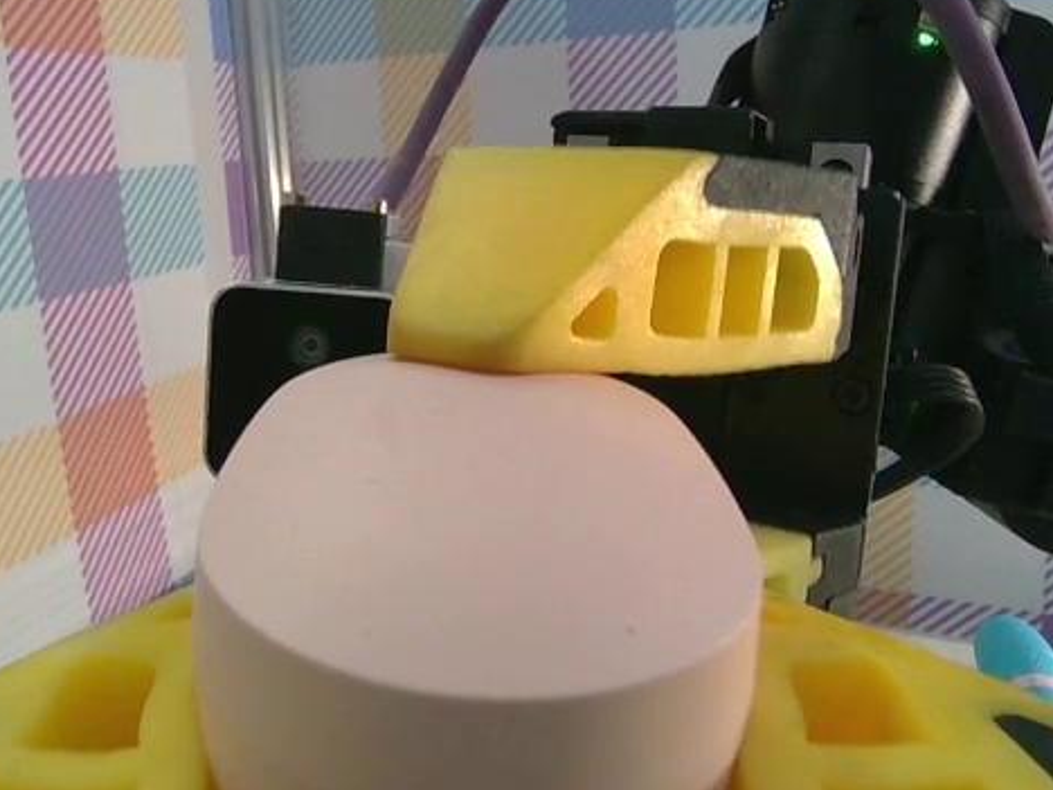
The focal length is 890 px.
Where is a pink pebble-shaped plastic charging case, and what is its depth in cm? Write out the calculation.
Pixel: (475, 588)
Edges: (194, 593), (759, 593)
Apparent size = 759 − 194 = 565 px
Physical size ≈ 3.6 cm
Depth = focal length × physical size / apparent size = 890 × 3.6 / 565 = 5.7 cm
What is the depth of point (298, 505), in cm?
6.0
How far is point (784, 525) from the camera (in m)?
0.139
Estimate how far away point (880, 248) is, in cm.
13.7
